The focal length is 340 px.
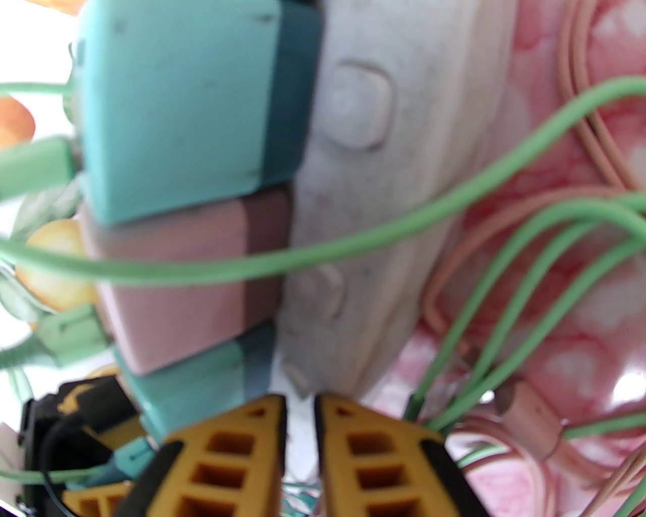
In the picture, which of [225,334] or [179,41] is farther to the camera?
[225,334]

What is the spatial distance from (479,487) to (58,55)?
0.508 metres

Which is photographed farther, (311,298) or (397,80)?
(311,298)

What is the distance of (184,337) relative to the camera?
0.232ft

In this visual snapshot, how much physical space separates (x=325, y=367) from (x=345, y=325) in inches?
0.65

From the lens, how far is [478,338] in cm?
8.0

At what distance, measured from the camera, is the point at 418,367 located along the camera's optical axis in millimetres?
99

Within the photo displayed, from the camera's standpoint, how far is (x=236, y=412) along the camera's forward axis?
0.075 meters

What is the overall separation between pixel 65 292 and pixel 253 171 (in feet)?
2.156

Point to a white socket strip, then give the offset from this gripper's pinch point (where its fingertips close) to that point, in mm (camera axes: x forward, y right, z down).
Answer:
(404,176), offset (-38, 14, -60)

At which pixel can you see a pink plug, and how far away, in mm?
(171,293), 62 mm

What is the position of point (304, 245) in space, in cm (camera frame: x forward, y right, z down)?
(7.3, 0.0, 0.0)

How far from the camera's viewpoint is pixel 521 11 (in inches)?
1.85

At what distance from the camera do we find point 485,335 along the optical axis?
79 millimetres

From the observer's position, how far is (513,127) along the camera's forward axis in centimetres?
6.1

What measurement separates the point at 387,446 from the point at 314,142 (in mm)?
69

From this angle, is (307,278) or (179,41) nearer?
(179,41)

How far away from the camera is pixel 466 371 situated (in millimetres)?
85

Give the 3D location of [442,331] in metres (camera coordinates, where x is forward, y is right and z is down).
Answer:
(0.083, 0.038, 0.023)
